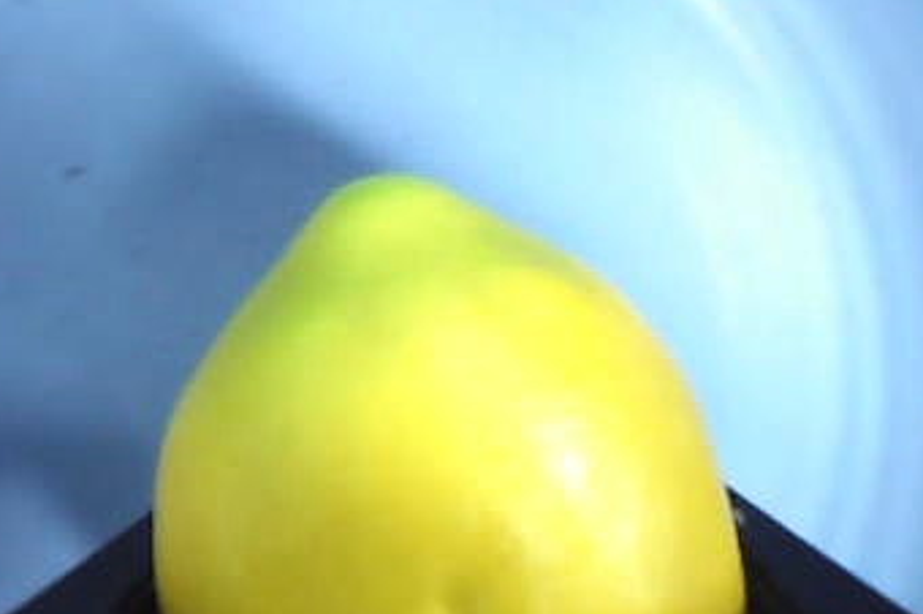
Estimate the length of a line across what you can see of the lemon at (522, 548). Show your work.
Physical span ~ 5.1 cm
Edge pixels: (153, 548), (739, 548)
Apparent span = 739 - 153 = 586 px
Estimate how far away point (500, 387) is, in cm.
9.8
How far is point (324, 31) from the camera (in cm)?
19.4
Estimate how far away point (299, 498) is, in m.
0.10
